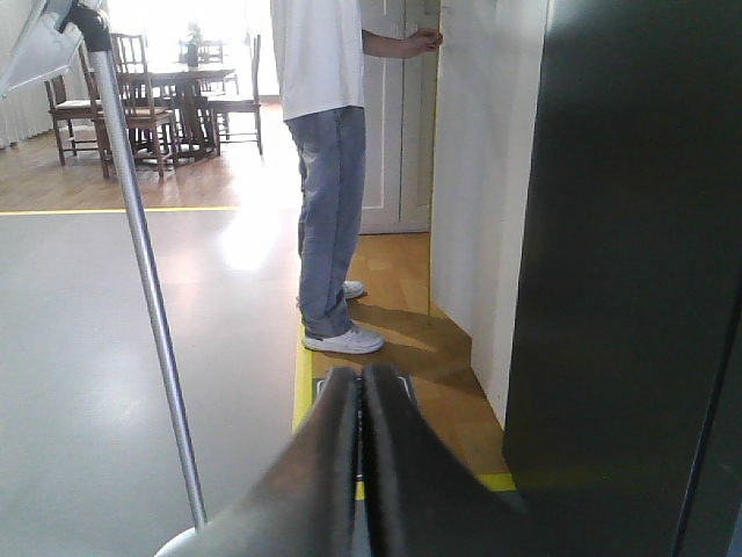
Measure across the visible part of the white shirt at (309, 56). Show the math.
Physical size ≈ 25.0 cm
Edges: (276, 60), (362, 52)
Apparent size = √((362 − 276)² + (60 − 52)²) = 86 px
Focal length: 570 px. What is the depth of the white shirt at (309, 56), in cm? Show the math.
Distance = focal length × physical size / apparent size = 570 × 25.0 / 86 = 165.7 cm
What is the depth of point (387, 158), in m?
2.910
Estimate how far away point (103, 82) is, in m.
0.733
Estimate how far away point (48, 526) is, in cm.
131.3
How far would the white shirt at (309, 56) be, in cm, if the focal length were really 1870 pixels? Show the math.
Distance = focal length × physical size / apparent size = 1870 × 25.0 / 86 = 543.6 cm
